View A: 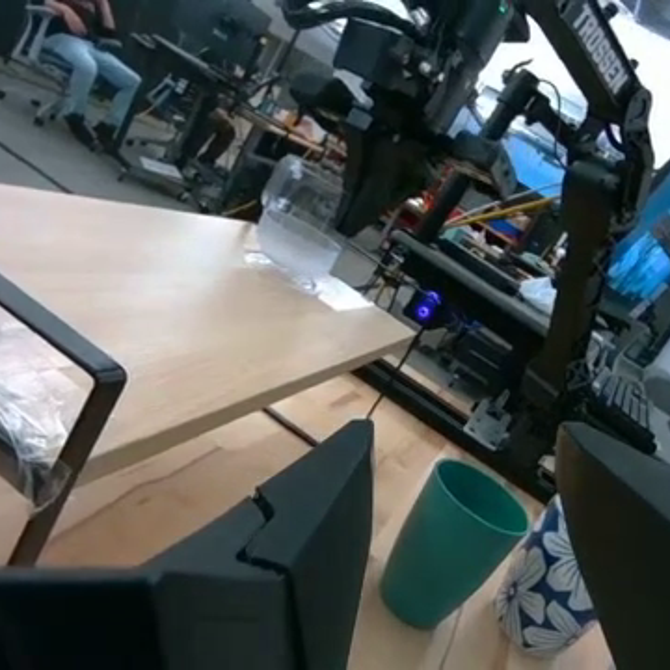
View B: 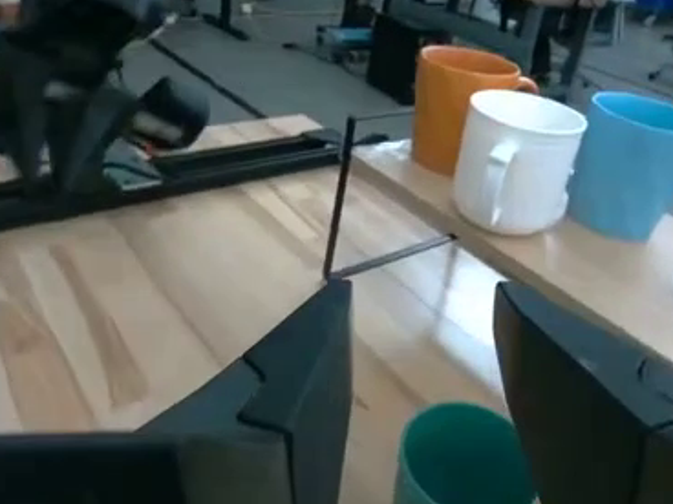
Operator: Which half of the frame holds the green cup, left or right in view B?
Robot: Right.
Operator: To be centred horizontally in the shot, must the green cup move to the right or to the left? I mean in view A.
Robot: Left.
